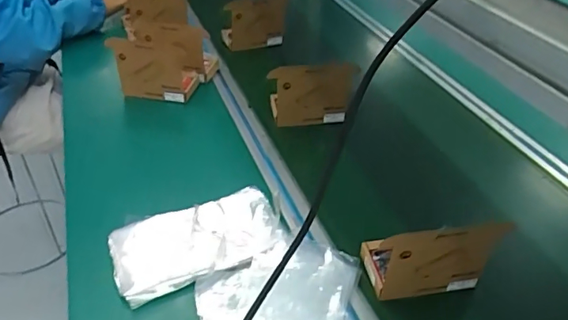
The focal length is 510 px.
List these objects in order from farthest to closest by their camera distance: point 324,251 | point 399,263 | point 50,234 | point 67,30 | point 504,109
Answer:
1. point 50,234
2. point 504,109
3. point 67,30
4. point 324,251
5. point 399,263

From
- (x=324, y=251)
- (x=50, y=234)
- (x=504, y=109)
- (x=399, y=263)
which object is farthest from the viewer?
(x=50, y=234)

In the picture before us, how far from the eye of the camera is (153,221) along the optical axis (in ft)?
2.294

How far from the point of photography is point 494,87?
4.260 ft

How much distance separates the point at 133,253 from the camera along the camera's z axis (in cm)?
65.8

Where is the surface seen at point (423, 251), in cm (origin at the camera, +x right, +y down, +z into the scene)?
(15.8, 10.4, 58.3)

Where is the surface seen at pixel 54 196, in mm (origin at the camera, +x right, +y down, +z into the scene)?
(-812, 130, 1819)

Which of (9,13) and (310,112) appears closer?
(310,112)

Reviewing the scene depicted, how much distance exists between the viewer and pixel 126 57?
38.01 inches

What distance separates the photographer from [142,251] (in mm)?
661

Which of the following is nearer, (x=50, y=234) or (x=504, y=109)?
(x=504, y=109)

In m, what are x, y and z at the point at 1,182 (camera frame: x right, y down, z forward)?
(-0.987, 0.079, 1.791)

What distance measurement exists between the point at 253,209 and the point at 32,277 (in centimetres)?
128.8

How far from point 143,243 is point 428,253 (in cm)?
35.9

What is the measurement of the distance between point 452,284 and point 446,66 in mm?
739

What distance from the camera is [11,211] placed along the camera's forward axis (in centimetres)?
175.2

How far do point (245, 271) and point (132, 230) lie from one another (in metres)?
0.163

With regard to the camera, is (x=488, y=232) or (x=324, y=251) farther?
(x=324, y=251)

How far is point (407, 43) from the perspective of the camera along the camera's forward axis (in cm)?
118.6

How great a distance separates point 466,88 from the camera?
132.7 cm

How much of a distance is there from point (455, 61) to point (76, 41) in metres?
0.891

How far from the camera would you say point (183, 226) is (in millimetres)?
687

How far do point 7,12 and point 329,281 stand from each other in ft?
3.157
